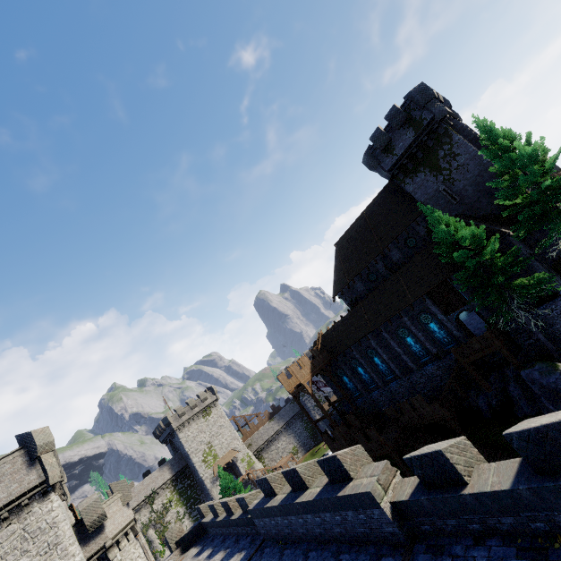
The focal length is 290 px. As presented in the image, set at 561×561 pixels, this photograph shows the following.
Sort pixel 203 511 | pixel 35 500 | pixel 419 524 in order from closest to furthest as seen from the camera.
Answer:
pixel 419 524 < pixel 35 500 < pixel 203 511

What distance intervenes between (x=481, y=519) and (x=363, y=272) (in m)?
28.6

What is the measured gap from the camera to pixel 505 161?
18.2 m

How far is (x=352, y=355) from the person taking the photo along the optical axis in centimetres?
3517

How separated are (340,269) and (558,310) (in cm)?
2092

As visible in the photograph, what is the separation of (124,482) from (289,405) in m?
44.0

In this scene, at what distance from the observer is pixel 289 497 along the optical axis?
12.8m

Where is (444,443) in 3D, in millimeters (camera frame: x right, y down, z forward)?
(4639, 4620, 8119)

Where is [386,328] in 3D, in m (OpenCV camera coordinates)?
(11.45, 5.27, 31.07)

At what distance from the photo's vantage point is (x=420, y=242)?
2913cm

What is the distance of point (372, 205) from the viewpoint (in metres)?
34.0

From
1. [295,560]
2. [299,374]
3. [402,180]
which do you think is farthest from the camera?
[299,374]

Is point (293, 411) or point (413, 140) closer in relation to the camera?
point (413, 140)

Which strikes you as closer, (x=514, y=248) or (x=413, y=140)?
(x=514, y=248)

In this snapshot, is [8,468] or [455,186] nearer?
[8,468]

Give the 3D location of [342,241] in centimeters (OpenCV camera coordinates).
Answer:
(821, -519, 3804)

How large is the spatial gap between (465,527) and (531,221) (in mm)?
19067

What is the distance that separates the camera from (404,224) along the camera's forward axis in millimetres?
29326

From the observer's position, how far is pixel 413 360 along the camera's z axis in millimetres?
29962

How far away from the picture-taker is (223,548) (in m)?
18.1

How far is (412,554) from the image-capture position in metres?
8.01

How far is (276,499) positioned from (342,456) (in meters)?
5.79

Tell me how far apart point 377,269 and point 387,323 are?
6295mm
